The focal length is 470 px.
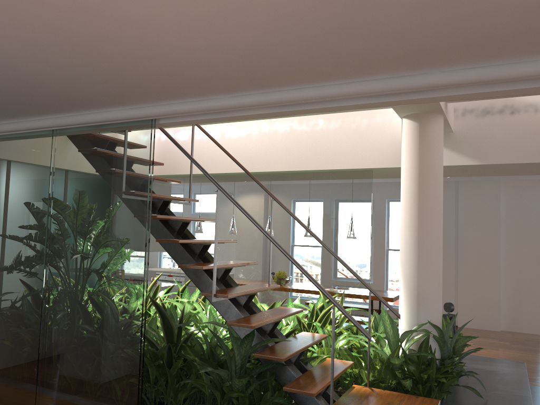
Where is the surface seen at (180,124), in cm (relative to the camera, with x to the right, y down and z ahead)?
(-59, -51, 305)

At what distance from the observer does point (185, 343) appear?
3.46 metres

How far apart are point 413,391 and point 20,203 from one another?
315 cm

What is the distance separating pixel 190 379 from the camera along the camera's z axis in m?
2.86

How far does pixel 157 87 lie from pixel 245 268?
3.23 m

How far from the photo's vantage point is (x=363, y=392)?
3.15 m

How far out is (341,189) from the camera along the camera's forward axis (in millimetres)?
4975

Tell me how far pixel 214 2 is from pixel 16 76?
1.41 metres

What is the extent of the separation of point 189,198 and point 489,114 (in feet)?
9.15

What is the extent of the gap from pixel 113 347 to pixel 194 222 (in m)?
2.88

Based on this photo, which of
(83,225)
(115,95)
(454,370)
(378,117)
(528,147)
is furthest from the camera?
(378,117)

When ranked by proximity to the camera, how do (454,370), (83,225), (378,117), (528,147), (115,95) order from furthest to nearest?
(378,117) → (528,147) → (454,370) → (83,225) → (115,95)

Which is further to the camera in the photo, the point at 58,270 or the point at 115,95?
the point at 58,270

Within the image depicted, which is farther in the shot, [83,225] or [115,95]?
[83,225]

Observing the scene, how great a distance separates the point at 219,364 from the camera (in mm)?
3349

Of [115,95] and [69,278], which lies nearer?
[115,95]

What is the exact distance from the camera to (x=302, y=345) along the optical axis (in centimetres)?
307

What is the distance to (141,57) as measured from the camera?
2.10 metres

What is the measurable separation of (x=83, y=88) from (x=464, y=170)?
3.60 metres

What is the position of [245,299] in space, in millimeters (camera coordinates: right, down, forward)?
(-170, 672, 3249)

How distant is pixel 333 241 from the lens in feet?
16.3

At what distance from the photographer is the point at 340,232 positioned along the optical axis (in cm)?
495

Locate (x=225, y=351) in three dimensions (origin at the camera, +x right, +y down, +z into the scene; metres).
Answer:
(-0.28, 0.92, 2.90)
